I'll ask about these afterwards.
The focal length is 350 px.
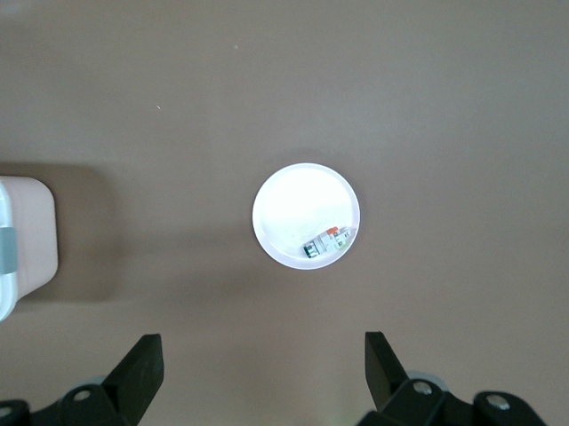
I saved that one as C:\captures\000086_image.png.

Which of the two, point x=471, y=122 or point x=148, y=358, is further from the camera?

point x=471, y=122

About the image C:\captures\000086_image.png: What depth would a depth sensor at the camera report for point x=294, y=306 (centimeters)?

63.3 cm

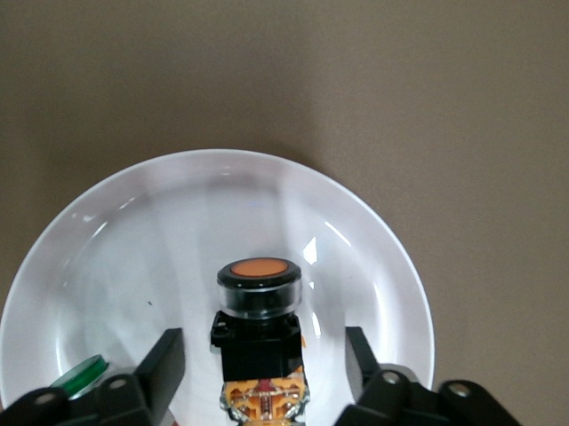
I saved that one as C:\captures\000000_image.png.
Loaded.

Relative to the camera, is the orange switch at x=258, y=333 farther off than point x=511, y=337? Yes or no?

no

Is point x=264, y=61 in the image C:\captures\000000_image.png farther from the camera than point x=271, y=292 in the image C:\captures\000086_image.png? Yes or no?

no

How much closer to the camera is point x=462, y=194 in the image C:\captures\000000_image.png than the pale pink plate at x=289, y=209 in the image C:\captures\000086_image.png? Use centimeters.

44.2 cm

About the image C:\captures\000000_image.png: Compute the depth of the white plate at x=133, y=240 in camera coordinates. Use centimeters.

15.4 cm

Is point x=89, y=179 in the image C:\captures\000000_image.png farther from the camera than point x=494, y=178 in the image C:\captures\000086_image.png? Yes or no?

no

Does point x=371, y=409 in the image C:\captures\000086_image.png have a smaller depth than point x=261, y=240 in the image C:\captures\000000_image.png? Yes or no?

no

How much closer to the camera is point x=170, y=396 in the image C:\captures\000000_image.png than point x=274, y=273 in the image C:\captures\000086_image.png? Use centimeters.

49.0 cm

